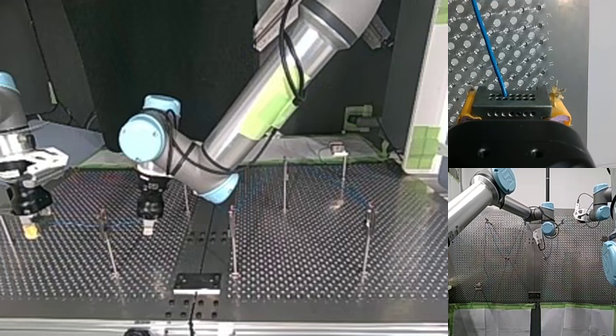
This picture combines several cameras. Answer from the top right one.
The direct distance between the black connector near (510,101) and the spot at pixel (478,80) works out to 20.3 centimeters.
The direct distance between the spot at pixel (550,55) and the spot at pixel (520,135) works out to 23.6 centimeters.
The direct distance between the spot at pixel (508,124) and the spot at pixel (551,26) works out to 23.0 centimeters.
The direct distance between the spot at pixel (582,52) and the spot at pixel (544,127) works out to 24.5 centimeters.
